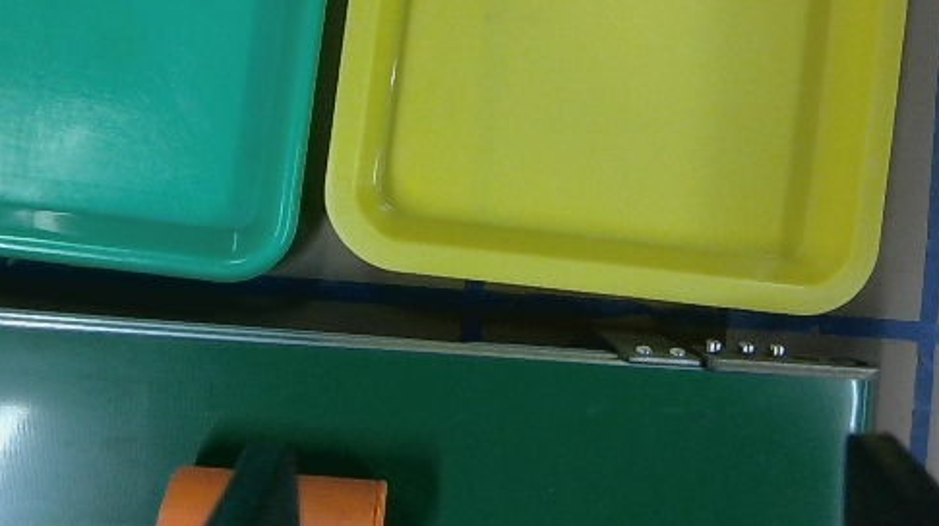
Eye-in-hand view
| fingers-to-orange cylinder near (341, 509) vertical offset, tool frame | down by 0.11 metres |
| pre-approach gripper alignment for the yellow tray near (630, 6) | right by 0.05 metres, then up by 0.09 metres |
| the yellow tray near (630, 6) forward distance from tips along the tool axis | 0.30 metres |
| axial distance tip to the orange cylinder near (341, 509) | 0.17 metres |
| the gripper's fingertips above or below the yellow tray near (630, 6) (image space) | below |
